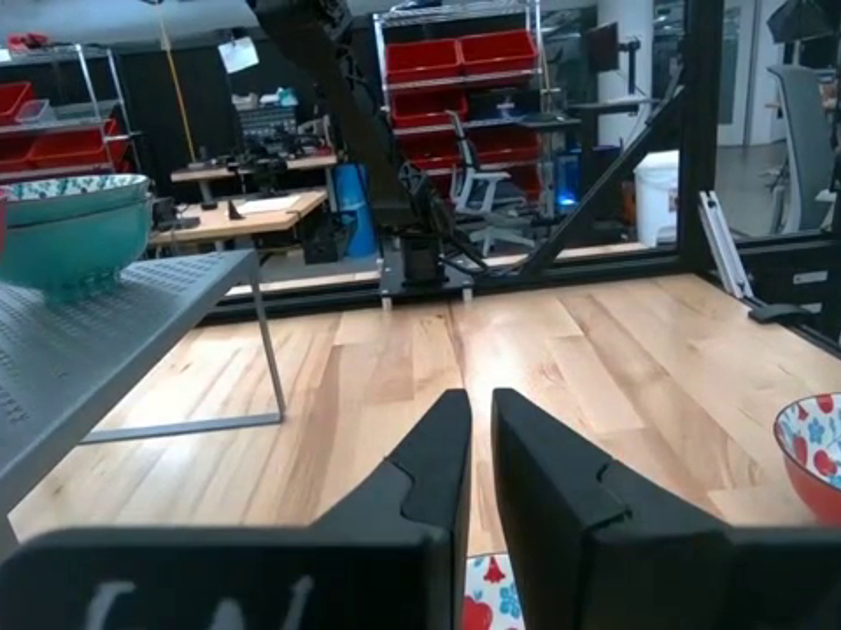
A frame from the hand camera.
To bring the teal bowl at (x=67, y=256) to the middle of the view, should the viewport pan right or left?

Left

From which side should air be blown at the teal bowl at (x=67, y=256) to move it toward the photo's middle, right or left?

Left

